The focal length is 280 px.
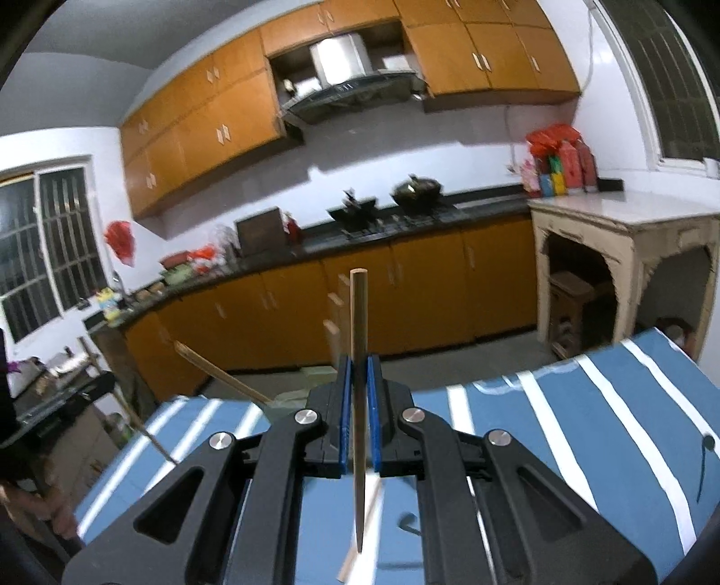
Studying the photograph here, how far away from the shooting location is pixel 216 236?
2.044 meters

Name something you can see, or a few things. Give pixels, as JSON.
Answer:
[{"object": "loose chopstick", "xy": [360, 535]}]

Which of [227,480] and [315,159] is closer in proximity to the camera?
[227,480]

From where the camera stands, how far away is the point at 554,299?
1.128m

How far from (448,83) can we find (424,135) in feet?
1.551

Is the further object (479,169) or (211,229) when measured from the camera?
(211,229)

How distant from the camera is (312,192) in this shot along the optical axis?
190.5 cm

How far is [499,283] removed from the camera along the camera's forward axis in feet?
4.513

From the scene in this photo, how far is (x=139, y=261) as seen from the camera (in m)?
1.887

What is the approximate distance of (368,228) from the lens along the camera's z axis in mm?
1571

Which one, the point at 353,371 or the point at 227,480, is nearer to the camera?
the point at 227,480

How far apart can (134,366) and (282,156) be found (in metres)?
1.778

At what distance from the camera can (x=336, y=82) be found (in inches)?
47.83

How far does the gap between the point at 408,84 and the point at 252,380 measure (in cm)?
219.7

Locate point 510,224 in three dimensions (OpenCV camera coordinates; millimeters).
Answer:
(777, -348, 1254)

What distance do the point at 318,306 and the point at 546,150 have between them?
183.2cm

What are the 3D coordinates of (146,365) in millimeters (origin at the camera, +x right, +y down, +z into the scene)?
(-1333, 458, 1323)

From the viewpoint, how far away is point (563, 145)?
120.8cm
